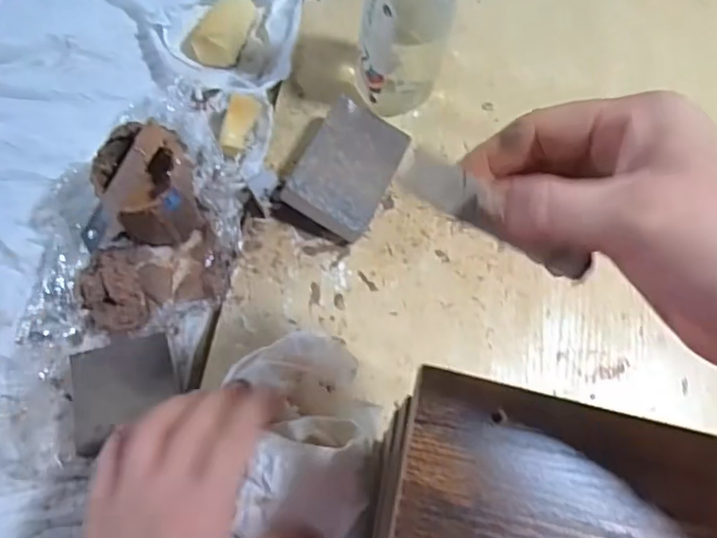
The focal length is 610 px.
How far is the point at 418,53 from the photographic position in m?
0.45

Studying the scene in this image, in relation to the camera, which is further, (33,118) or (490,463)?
(33,118)

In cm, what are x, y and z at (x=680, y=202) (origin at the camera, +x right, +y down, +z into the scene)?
(9.9, -2.1, 18.9)

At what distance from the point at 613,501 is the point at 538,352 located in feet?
0.67

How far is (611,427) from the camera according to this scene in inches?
10.67

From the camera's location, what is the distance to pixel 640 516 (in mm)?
257

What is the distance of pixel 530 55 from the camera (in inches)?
22.00

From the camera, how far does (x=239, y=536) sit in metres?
0.34

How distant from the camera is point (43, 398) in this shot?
42.7 cm

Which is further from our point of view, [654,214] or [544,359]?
[544,359]

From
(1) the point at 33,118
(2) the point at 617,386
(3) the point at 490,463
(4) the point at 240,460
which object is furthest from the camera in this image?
(1) the point at 33,118

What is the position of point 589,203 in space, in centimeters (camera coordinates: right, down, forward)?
(7.4, -2.1, 19.6)

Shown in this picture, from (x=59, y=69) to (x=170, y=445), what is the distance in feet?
1.23

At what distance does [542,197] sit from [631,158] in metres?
0.04

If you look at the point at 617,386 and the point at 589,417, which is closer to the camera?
the point at 589,417

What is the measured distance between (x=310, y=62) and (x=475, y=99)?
150mm

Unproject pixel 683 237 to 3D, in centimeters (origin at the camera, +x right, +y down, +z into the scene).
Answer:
(9.7, -1.0, 18.5)

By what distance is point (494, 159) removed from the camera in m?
0.24

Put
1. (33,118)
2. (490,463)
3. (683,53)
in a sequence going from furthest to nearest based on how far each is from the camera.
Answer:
(683,53) → (33,118) → (490,463)

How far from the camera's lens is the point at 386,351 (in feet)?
1.47

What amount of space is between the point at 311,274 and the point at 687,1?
46.8 cm

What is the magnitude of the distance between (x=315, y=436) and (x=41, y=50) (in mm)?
418

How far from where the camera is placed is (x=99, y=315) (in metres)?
0.45
